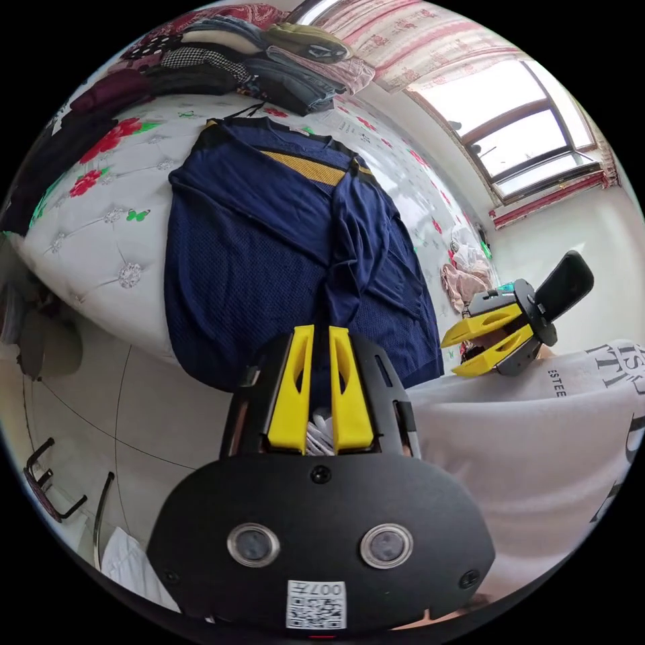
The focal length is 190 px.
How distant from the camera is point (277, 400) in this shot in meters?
0.07

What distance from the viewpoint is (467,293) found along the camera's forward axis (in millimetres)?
540

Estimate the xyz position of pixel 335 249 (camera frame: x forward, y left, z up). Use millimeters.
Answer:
(285, -16, 125)

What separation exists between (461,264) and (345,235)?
57.1 cm

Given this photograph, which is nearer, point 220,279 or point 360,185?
point 220,279

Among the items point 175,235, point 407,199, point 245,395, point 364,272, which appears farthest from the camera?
point 407,199

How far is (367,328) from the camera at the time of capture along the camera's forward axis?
286 mm

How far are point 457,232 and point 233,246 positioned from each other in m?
0.97

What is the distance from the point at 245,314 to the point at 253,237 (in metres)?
0.11

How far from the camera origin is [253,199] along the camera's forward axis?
0.23m

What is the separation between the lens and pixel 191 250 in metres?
0.17

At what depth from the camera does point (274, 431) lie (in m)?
0.06

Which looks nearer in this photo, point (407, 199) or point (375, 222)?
point (375, 222)

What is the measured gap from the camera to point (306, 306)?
0.24 metres

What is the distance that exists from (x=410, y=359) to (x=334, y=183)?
0.39 metres

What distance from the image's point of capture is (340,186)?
0.33m

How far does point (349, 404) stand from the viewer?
7.4 centimetres

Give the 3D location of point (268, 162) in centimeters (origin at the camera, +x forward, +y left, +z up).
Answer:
(24.9, 10.1, 29.1)

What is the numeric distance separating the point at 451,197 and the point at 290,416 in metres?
1.78

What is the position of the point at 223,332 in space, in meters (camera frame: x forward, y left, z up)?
(0.184, 0.109, -0.005)

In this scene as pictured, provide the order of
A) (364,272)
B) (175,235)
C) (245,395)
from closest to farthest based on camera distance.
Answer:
1. (245,395)
2. (175,235)
3. (364,272)

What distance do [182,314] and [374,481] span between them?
0.686ft
